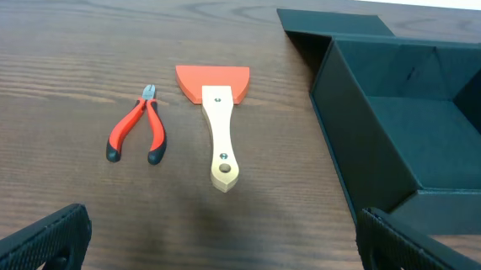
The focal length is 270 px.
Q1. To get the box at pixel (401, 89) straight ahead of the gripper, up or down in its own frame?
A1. down

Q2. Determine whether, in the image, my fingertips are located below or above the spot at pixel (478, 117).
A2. below

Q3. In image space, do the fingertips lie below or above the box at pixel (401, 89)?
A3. below

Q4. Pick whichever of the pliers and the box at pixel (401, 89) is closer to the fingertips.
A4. the pliers

